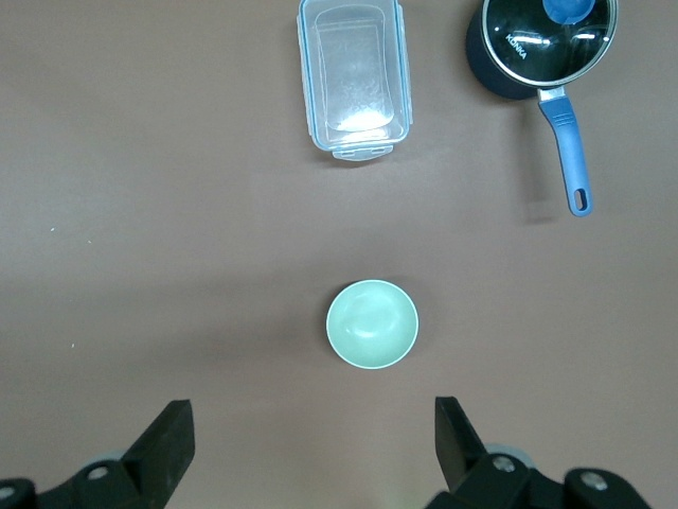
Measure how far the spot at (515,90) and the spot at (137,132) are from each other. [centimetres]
55.1 centimetres or so.
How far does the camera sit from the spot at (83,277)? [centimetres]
The depth is 63.6 centimetres.
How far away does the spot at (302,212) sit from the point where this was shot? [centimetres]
About 62.7 centimetres from the camera.
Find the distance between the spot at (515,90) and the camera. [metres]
Somewhere near 0.564 metres.
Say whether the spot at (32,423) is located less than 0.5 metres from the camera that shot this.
nope
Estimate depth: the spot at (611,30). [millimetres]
I'd say 515 millimetres.
